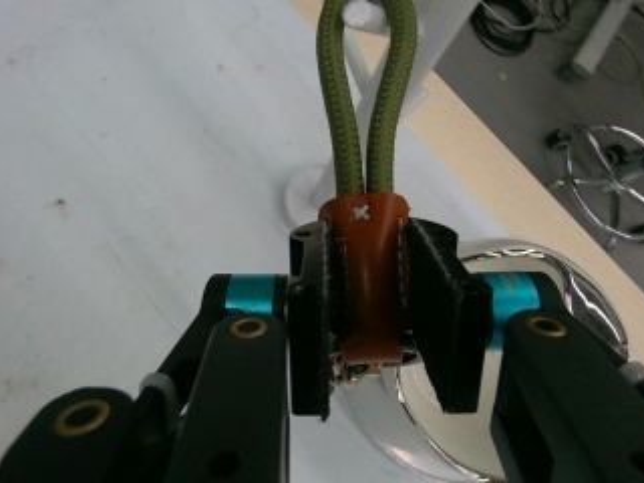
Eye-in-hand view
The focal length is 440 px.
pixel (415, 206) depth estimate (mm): 348
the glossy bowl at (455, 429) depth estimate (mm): 235
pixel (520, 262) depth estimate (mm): 232
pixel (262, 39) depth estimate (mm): 362
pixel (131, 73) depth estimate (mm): 327
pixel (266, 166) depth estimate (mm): 329
